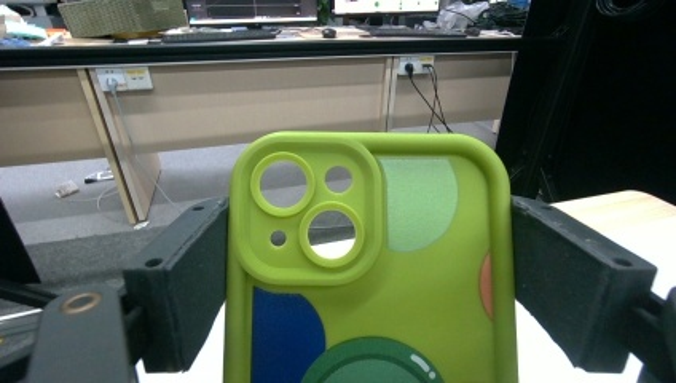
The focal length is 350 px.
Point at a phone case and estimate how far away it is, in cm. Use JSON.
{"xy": [381, 307], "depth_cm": 9.0}
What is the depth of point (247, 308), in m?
0.090
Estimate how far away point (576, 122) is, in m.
1.238
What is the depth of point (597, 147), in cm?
119.2
